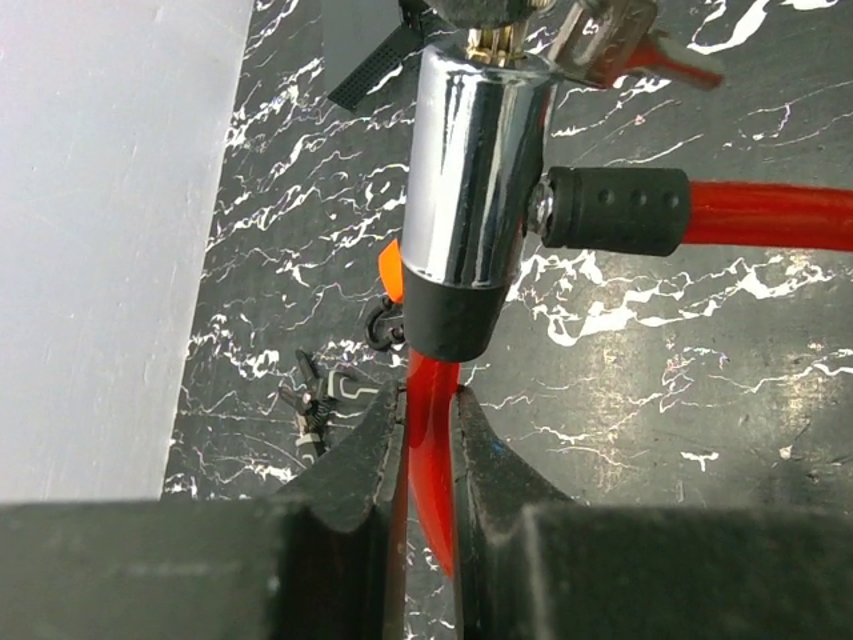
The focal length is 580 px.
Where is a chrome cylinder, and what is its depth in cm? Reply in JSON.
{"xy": [483, 103], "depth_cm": 9.8}
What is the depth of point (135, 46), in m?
0.657
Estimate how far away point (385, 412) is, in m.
0.117
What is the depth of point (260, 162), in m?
0.634
